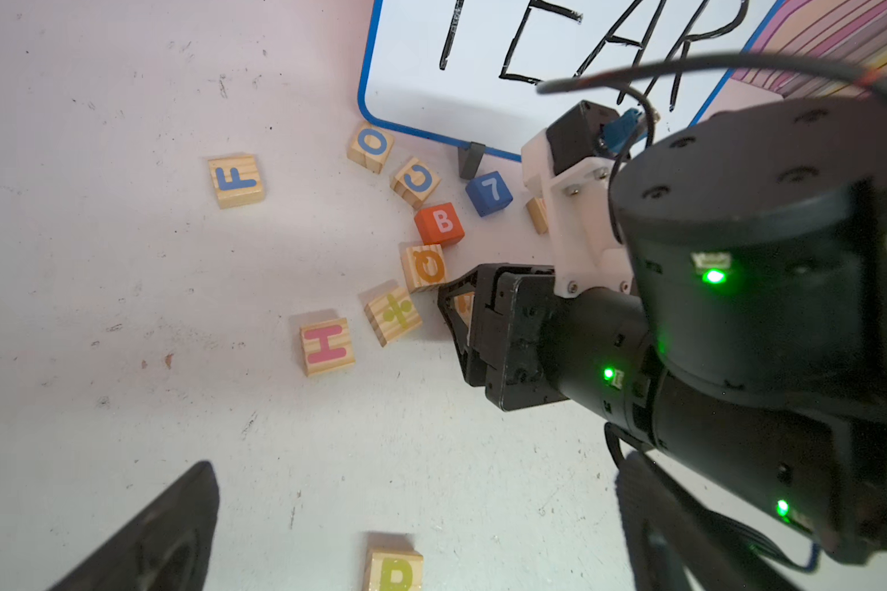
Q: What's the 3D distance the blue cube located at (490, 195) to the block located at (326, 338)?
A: 17.7 cm
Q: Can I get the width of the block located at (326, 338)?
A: 3.0 cm
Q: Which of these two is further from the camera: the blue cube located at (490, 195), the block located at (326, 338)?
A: The blue cube
